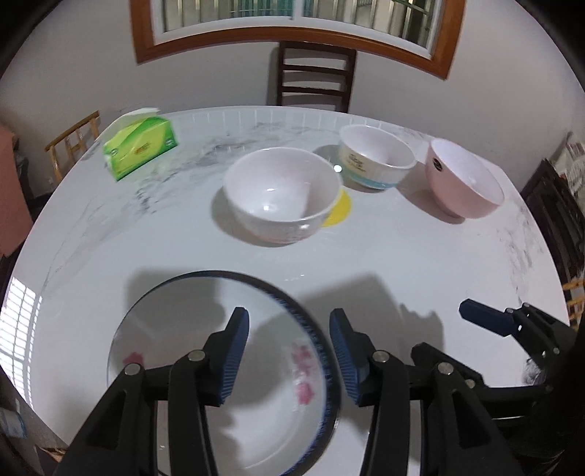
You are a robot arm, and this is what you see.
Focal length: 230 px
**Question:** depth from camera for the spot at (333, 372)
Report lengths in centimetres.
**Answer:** 14.3 cm.

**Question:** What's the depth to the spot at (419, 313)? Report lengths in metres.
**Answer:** 0.205 m.

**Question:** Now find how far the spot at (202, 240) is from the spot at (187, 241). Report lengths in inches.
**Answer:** 0.8 in.

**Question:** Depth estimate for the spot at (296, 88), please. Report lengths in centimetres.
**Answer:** 80.1 cm.

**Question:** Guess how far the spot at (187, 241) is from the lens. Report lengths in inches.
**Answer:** 9.5 in.

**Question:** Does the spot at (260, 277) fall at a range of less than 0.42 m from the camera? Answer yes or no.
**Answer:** Yes.

